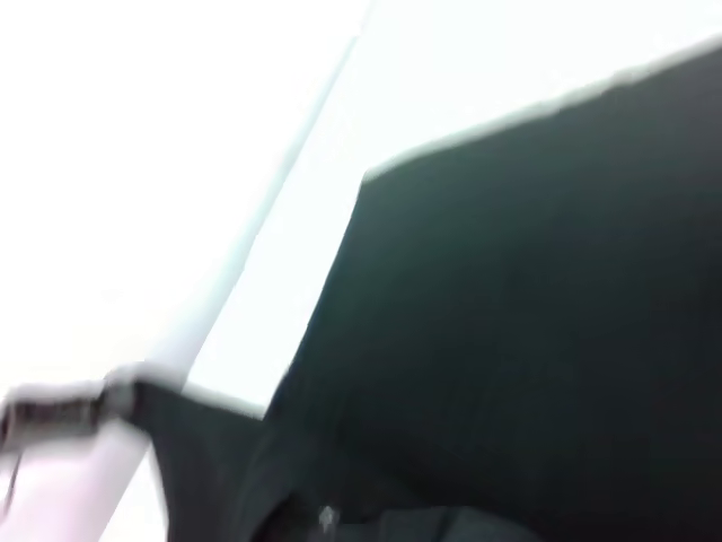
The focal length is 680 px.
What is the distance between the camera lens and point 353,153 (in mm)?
864

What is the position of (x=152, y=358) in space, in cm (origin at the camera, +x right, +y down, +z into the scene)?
(-27.9, 11.2, 89.2)

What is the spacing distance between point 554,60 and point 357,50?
1.708ft

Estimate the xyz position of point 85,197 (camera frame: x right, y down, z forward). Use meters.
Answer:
(-0.347, -0.092, 0.845)

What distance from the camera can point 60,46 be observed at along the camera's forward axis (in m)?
0.827

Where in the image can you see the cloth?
(519,328)

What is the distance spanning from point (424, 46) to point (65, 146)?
460 mm

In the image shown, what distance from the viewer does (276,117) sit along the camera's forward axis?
1.010 meters

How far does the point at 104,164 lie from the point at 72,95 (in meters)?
0.088

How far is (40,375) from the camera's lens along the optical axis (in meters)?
0.812

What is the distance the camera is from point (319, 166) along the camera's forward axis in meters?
0.930

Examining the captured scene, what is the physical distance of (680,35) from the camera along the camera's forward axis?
0.510 metres

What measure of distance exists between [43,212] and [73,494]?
339mm

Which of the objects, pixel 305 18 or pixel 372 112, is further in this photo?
pixel 305 18

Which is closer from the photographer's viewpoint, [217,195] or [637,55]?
[637,55]

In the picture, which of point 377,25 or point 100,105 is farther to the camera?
point 377,25

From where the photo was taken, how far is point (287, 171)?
1.018 m

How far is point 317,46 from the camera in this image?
41.39 inches
